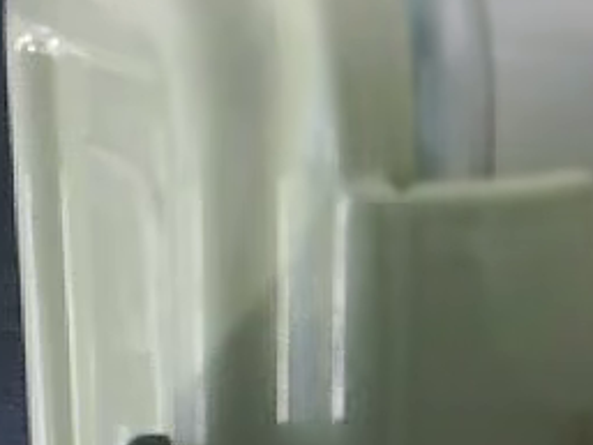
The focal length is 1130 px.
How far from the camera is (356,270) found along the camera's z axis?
0.292 feet

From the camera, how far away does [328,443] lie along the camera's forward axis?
95 millimetres

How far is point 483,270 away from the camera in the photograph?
90mm

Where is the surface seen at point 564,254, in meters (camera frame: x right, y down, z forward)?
(0.022, 0.003, 0.093)

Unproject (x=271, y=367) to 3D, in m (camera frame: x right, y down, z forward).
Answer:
(-0.002, 0.012, 0.097)

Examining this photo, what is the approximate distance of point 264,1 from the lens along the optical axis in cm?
9.1

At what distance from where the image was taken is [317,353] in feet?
0.307

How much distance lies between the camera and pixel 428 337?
0.297 feet

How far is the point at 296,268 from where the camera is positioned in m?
0.093

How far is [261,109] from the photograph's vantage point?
0.304 ft

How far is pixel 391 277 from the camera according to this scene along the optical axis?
3.49 inches

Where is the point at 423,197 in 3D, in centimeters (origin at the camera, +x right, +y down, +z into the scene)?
(1.0, -0.2, 8.8)
